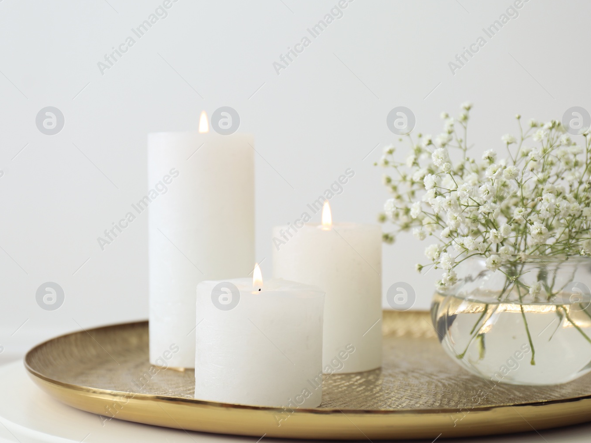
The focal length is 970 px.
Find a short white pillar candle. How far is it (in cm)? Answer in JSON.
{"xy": [340, 284], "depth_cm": 66.1}
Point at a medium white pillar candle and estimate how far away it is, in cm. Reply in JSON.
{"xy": [194, 227], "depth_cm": 66.0}
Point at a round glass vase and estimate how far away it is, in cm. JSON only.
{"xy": [528, 320], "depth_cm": 58.0}
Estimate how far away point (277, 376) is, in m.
0.555
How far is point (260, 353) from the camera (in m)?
0.554
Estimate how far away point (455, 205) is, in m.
0.576
